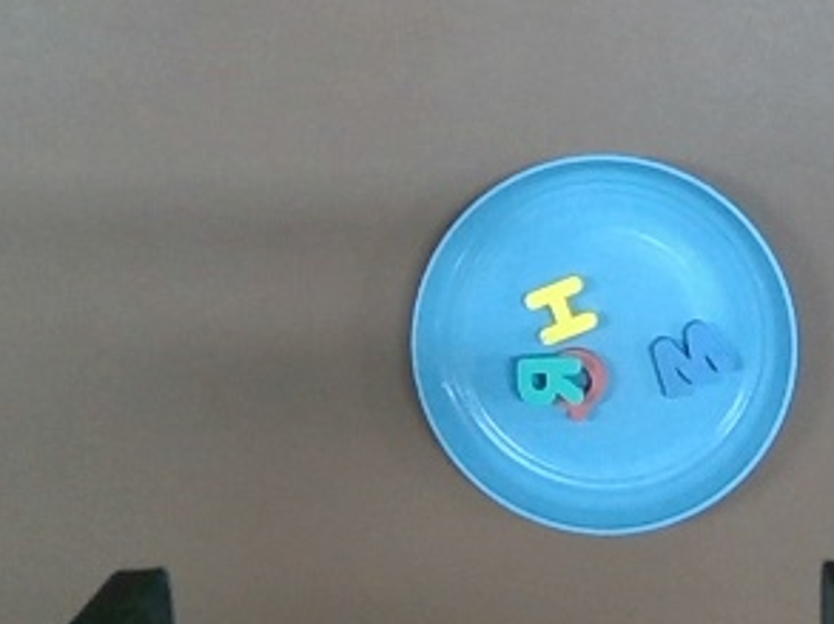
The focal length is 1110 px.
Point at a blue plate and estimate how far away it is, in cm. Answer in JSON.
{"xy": [607, 351], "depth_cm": 58.1}
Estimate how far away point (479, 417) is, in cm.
58.4
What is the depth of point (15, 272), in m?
0.61
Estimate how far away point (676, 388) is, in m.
0.58
